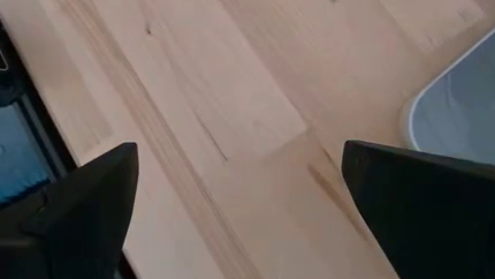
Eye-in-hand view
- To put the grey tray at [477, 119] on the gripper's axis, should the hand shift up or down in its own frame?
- Down
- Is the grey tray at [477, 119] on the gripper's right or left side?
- Right
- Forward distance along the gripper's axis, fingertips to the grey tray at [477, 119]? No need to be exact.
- 13 cm
